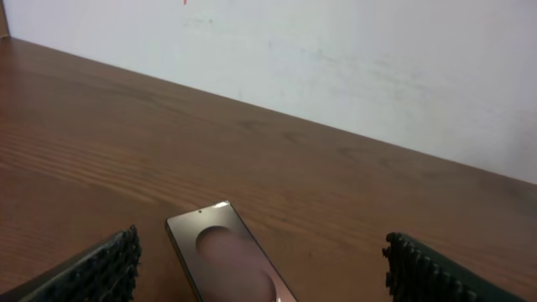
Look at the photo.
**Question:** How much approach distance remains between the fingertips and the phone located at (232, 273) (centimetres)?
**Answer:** about 10.7 cm

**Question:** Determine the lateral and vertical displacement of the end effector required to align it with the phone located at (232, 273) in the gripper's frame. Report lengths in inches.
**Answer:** left by 1.4 in, down by 5.6 in

